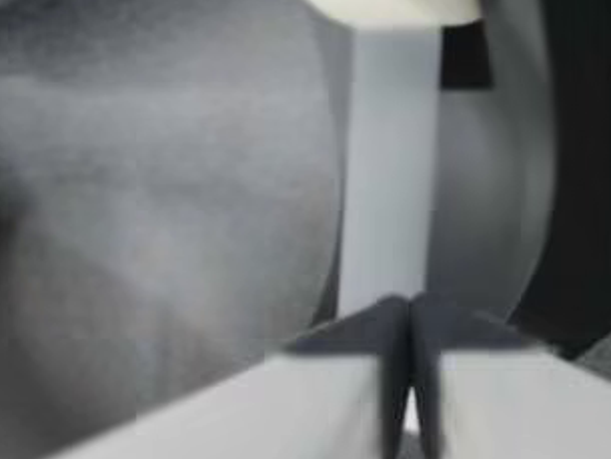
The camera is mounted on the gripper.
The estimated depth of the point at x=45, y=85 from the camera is 37.2 centimetres.
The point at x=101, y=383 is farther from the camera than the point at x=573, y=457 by 32.6 centimetres.
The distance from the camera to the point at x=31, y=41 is 37.1 centimetres.
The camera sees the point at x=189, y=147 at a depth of 33.4 centimetres.
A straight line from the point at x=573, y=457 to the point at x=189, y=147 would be 26.7 centimetres long.
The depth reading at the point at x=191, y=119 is 33.0 centimetres.
